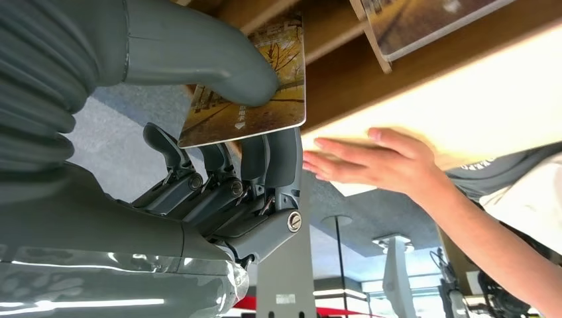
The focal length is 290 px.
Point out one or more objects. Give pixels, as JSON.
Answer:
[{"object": "card", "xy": [268, 116]}]

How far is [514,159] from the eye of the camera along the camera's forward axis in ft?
2.037

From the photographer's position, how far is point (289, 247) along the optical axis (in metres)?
0.897
